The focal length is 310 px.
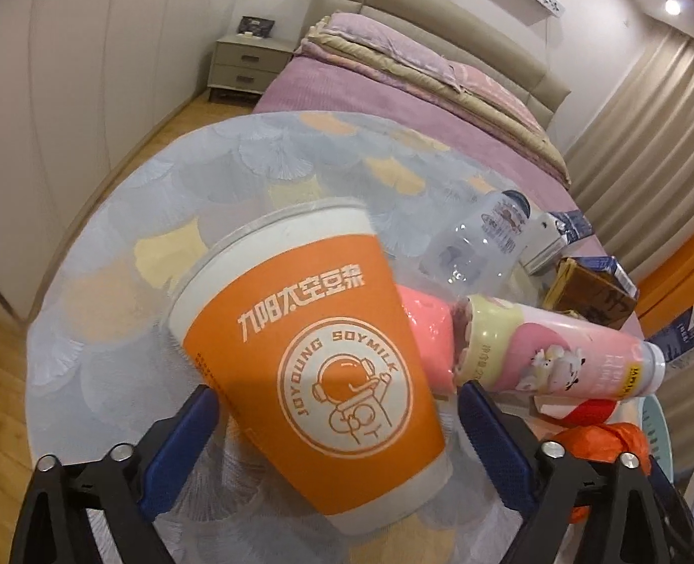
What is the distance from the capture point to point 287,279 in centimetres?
10.8

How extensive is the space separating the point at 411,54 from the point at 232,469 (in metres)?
1.66

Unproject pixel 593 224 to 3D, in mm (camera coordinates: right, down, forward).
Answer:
(1852, -468, 1748)

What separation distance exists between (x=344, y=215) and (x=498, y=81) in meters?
2.25

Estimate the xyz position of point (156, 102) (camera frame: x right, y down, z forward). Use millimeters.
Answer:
(-929, -908, 1125)

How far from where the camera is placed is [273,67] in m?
1.48

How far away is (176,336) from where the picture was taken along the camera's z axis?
0.11 meters

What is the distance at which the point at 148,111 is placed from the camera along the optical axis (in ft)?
3.57

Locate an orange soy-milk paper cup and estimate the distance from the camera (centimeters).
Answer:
[319,361], 9.6 centimeters

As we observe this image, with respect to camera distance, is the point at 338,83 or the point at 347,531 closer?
the point at 347,531

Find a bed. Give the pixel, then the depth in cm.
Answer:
[390, 94], 109.1 cm

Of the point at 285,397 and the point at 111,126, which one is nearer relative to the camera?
the point at 285,397

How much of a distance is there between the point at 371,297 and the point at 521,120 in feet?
6.14

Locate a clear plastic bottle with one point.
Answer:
[481,240]

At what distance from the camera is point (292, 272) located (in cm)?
10.9

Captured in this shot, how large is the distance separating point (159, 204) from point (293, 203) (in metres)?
0.09

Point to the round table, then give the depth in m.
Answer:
(139, 220), 0.149 m

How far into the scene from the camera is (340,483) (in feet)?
0.28

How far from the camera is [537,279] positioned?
0.26m

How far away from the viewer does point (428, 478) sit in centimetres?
9.2

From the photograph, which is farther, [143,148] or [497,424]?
[143,148]
